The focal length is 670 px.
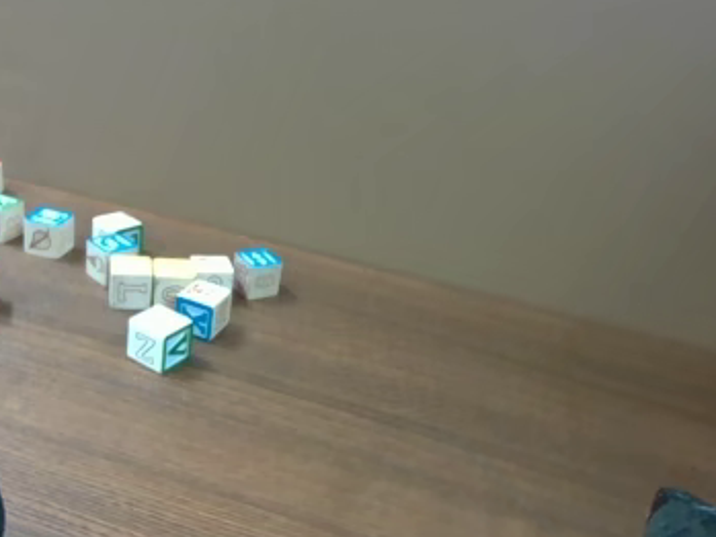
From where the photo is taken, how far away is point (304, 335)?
1.659 ft

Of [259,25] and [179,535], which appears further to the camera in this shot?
[259,25]

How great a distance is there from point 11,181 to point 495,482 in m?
0.561

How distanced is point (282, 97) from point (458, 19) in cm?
16.6

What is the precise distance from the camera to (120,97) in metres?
0.624

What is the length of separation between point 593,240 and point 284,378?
32.2 centimetres

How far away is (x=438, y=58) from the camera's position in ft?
1.868

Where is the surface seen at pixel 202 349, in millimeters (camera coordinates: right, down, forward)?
(-109, 57, 460)

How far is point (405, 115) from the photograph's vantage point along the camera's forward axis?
591 mm

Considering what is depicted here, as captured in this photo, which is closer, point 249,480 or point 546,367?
point 249,480

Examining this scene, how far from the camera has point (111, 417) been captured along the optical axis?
37.7 cm

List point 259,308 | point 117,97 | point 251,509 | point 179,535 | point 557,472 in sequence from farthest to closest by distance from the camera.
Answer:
1. point 117,97
2. point 259,308
3. point 557,472
4. point 251,509
5. point 179,535

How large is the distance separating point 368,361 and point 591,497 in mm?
173

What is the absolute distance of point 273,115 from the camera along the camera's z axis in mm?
610

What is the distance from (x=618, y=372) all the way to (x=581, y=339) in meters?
0.049

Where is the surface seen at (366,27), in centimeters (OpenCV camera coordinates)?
(0.6, -20.5, 56.8)

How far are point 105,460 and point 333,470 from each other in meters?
0.125

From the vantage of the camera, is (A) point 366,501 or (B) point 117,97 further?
(B) point 117,97

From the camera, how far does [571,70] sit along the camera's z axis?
55.7 cm

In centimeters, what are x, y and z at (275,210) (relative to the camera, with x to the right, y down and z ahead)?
(-8.0, -5.7, 64.6)

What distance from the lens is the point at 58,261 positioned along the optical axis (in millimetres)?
530

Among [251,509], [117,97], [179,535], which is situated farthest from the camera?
[117,97]

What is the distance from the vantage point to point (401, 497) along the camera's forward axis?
1.217 ft
